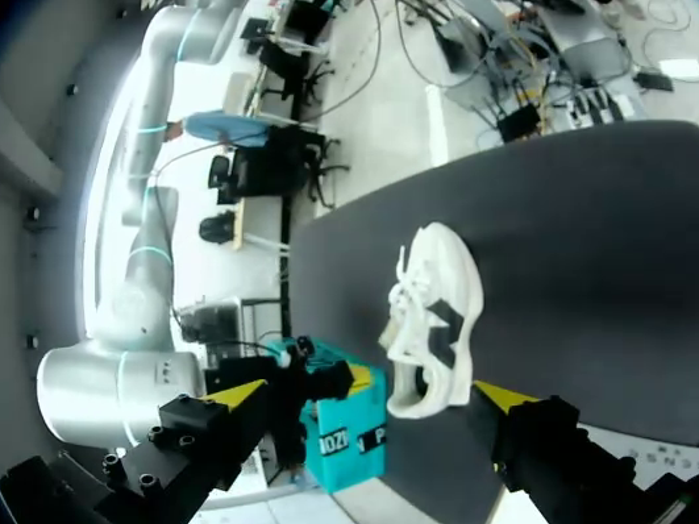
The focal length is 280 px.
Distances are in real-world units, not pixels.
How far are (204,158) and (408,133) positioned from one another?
254.6cm

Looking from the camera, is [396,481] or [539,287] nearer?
[539,287]

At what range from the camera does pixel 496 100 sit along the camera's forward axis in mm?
889

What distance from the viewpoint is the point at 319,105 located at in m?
2.95

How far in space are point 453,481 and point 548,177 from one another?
0.52 meters

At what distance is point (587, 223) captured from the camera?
23.0 centimetres

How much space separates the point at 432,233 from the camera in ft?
1.26

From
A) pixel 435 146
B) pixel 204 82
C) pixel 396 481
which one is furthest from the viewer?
pixel 204 82

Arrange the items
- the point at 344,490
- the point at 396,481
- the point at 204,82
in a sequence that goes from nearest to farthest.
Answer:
the point at 396,481 → the point at 344,490 → the point at 204,82

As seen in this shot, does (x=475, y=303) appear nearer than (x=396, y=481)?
Yes

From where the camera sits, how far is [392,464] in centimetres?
50.9

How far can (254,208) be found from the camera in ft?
10.59

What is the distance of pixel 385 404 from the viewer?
1.785 ft

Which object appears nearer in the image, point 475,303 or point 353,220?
point 475,303

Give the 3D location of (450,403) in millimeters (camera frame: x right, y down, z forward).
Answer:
(153, 216, 365)

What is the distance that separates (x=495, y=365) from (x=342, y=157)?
91.58 inches

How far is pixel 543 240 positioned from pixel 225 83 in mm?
4228

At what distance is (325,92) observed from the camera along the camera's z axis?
283.8cm

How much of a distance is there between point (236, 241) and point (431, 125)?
223.1 cm

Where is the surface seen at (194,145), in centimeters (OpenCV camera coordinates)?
(-191.4, -144.5, 281.3)

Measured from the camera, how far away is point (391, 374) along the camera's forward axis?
532mm

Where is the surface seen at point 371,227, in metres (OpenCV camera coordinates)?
(0.049, -0.077, 0.611)

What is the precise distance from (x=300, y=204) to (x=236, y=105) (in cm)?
175.4
